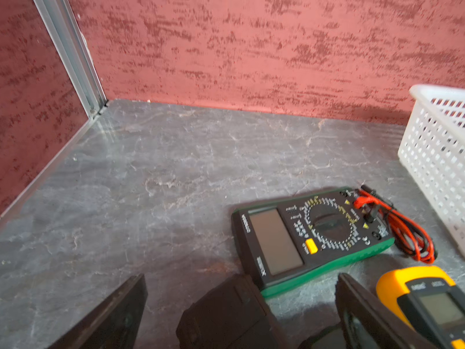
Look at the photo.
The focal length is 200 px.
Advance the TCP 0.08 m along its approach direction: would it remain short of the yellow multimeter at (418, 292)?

No.

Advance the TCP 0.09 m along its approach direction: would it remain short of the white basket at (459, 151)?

Yes.

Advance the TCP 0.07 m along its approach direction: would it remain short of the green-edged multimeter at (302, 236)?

Yes.

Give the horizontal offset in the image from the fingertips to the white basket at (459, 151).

25.1 cm right.

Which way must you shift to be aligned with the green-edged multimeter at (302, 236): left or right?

Right.

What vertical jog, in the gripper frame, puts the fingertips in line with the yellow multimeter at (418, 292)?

7.3 cm down.

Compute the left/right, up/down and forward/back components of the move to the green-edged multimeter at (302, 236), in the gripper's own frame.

6.5 cm right, 5.9 cm down and 9.1 cm forward.

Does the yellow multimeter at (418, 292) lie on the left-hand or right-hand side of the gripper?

Right.

